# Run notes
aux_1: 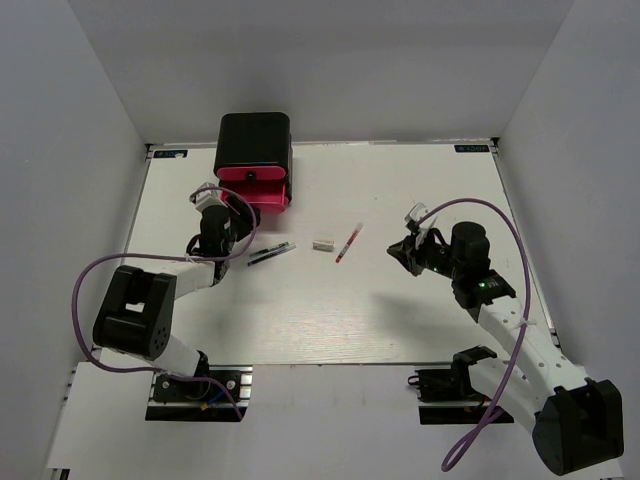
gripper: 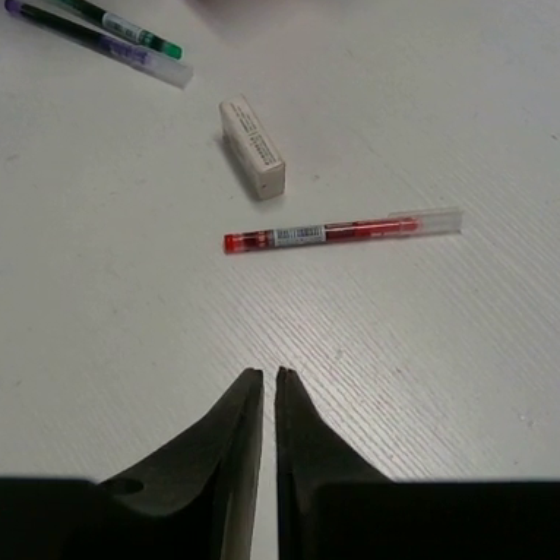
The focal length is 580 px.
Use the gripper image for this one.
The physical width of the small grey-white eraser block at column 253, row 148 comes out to 21 mm.
